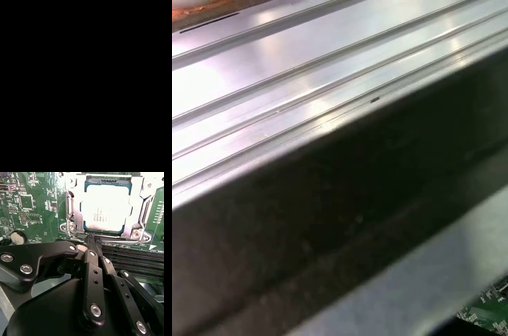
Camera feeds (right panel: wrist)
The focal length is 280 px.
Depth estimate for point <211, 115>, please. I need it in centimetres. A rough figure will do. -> 18
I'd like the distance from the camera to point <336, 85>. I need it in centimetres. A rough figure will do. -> 20
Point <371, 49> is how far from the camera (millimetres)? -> 216
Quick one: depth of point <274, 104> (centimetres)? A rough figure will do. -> 19
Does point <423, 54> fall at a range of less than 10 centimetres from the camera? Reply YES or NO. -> NO
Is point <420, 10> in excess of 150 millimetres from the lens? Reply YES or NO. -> YES
